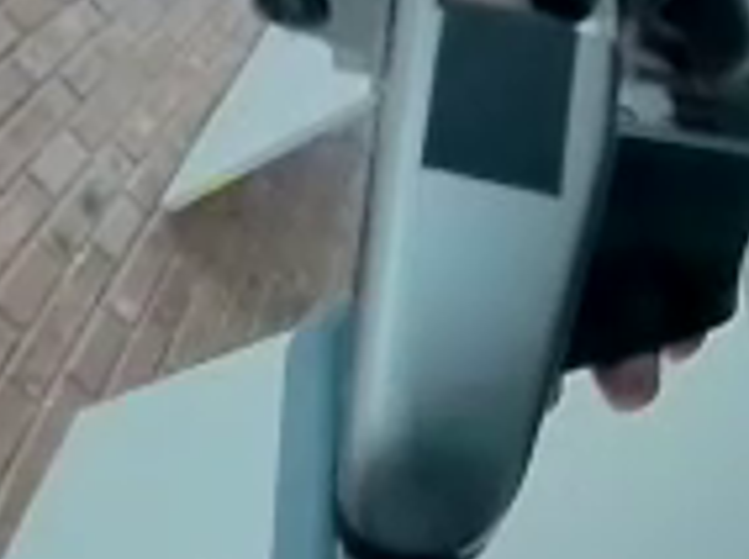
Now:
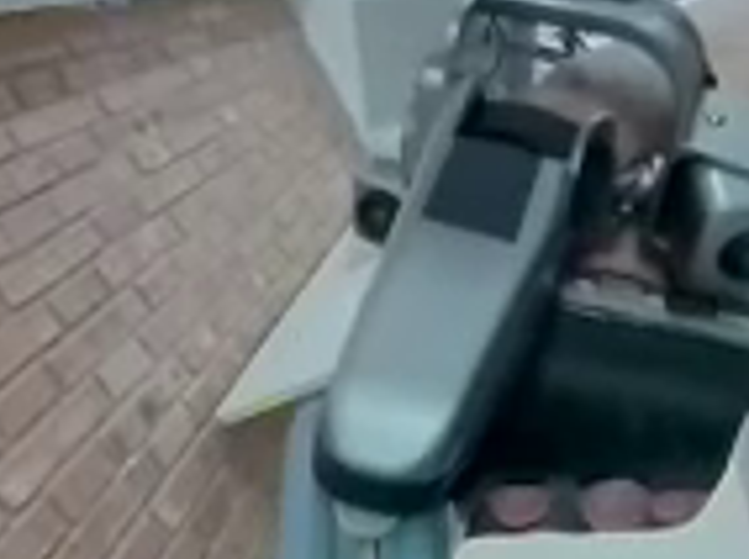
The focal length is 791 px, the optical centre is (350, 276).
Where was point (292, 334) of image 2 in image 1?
[238, 111]
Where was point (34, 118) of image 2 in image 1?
out of view
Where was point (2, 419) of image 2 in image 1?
out of view
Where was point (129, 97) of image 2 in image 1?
out of view
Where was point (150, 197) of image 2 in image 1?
out of view
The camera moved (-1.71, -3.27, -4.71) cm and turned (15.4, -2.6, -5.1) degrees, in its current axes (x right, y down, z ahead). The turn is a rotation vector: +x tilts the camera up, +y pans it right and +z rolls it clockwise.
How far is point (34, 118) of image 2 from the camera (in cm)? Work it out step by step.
Same point in image 1: out of view, so can't triangulate
Depth ≈ 105.8 cm
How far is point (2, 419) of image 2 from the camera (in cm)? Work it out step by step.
Same point in image 1: out of view, so can't triangulate
Depth ≈ 81.9 cm
